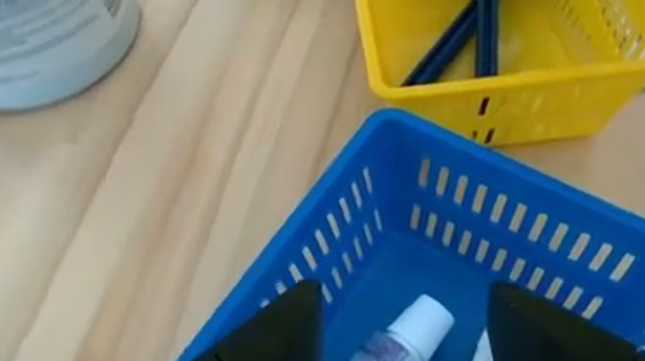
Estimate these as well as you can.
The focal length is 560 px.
[INFO] TCP lateral offset to the yellow bin at pixel column 588, row 35 (inches; positive means left): -3.7
[INFO] vertical error from the tool axis to the yellow bin at pixel column 588, row 35, wrist view (inches; positive means up): 1.8
[INFO] required lateral move for the blue bin at pixel column 427, row 216: right
[INFO] tool tip to the yellow bin at pixel column 588, row 35 along axis (inches): 6.6
